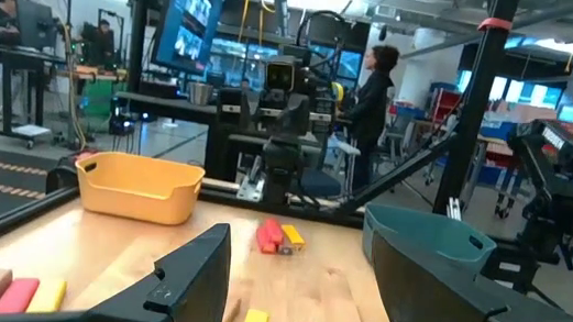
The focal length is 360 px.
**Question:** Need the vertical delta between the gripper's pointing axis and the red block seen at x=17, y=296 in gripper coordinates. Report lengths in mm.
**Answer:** Down: 169 mm.

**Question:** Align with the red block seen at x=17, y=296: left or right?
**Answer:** Left.

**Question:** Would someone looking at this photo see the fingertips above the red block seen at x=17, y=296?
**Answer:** Yes.

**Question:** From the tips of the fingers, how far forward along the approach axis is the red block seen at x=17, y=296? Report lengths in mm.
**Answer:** 193 mm.

